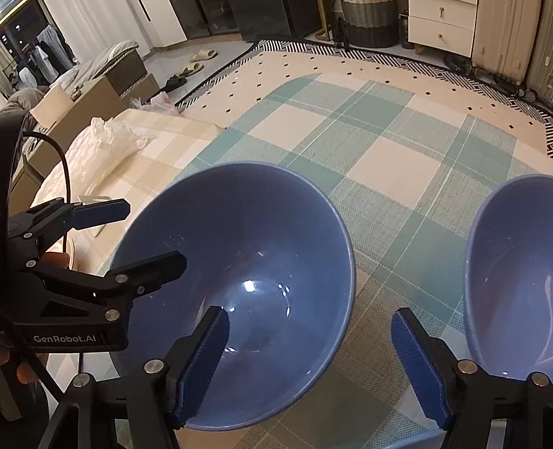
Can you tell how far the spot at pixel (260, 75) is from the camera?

148.0 centimeters

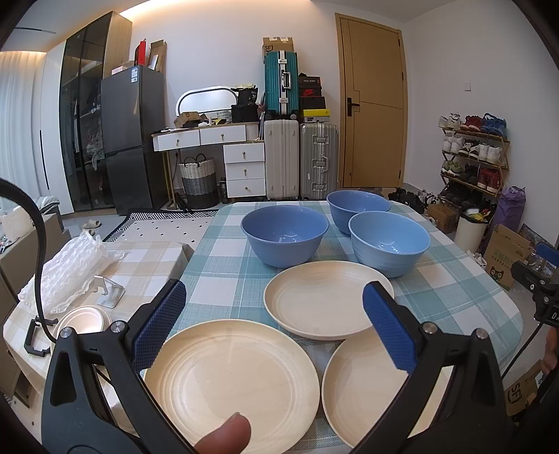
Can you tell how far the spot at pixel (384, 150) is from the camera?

276.9 centimeters

